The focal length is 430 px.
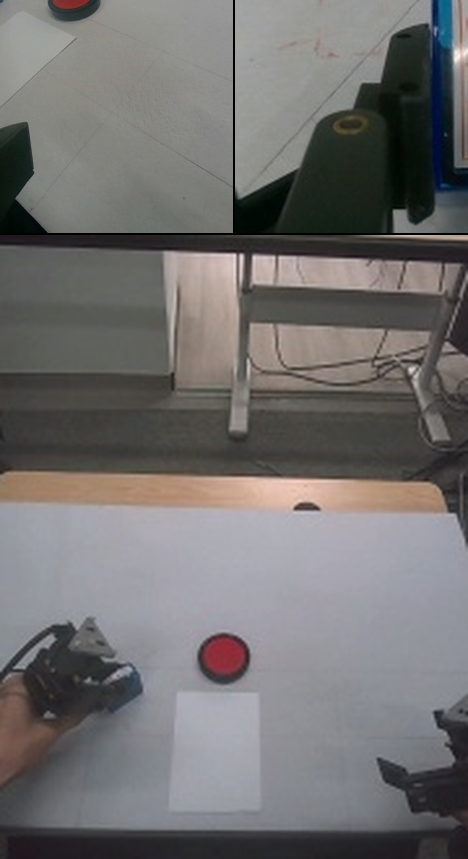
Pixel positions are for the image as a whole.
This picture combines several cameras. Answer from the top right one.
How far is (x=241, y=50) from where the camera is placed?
163 mm

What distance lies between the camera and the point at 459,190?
10.0cm

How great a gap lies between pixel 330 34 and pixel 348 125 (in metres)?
0.079

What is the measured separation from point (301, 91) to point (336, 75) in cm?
1.3

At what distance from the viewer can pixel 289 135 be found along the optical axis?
0.151m

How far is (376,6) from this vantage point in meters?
0.155

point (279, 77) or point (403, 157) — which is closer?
point (403, 157)

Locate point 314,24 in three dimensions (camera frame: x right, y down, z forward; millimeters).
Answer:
(-12, -33, 159)

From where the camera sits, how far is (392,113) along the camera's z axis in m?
0.088

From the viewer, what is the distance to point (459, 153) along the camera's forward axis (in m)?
0.098

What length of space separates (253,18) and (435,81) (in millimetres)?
90

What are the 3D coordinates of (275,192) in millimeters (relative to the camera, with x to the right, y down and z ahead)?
(-13, 14, 82)

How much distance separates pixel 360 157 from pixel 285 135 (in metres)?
0.082

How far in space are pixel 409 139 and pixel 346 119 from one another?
0.046 ft

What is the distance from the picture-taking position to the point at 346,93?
0.493 ft

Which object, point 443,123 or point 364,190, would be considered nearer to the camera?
point 364,190

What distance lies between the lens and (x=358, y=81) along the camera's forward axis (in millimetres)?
151

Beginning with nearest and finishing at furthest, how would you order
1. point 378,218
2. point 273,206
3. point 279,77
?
point 378,218 → point 273,206 → point 279,77

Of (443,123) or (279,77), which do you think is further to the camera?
(279,77)

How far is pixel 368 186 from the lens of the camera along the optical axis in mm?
66

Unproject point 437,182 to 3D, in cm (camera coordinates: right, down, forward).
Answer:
(2.0, 1.6, 10.0)

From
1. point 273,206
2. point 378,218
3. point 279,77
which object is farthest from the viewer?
point 279,77

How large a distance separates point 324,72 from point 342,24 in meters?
0.019
